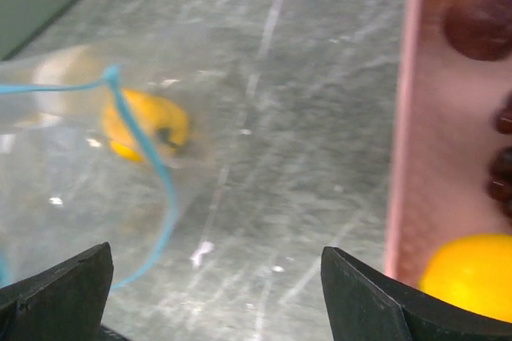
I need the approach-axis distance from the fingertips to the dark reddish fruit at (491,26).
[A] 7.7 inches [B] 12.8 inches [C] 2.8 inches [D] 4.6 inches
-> A
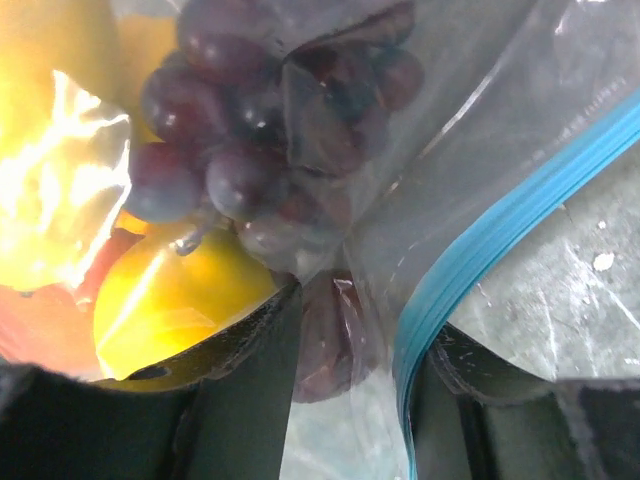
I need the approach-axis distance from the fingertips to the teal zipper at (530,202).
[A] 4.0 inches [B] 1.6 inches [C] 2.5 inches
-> B
